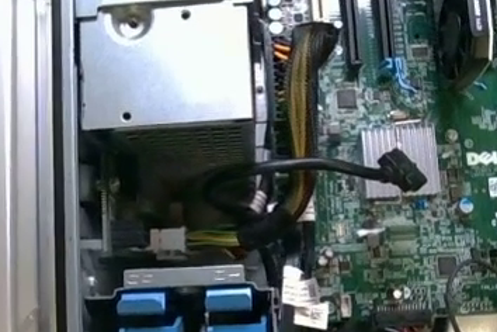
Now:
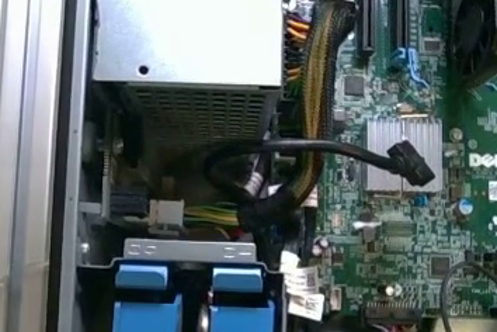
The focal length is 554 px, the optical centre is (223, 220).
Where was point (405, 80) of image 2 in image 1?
[395, 88]
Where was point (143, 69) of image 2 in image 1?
[127, 115]
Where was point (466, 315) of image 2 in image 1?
[477, 312]
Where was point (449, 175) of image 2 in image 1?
[448, 176]
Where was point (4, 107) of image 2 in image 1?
[21, 151]
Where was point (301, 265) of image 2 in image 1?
[303, 277]
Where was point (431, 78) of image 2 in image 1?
[422, 83]
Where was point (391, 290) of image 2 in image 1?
[398, 293]
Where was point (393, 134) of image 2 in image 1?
[388, 142]
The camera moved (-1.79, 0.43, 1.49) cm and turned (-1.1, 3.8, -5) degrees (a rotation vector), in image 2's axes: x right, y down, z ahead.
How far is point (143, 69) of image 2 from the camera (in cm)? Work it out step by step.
Same point in image 1: (127, 115)
Lens distortion: small
With the camera's turn undone = (127, 115) rotated by (1.1, -3.8, 5) degrees = (98, 93)
Shift in x = 98 - 143 = -45 px
Pixels from centre = 98 - 223 = -125 px
Depth = (focal length * move right - pixels from centre * move ahead) / shift = (554 * (-1.79) - (-125) * 1.49) / (-45) = (-991.66 - (-186.25)) / (-45) = -805.41 / (-45) = 17.9 cm
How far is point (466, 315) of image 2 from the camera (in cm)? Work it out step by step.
Same point in image 1: (477, 312)
Lens distortion: small
With the camera's turn undone = (477, 312) rotated by (1.1, -3.8, 5) degrees = (425, 318)
Shift in x = 425 - 466 = -41 px
Pixels from centre = 425 - 223 = 202 px
Depth = (focal length * move right - pixels from centre * move ahead) / shift = (554 * (-1.79) - 202 * 1.49) / (-41) = (-991.66 - 300.98) / (-41) = -1292.64 / (-41) = 31.5 cm
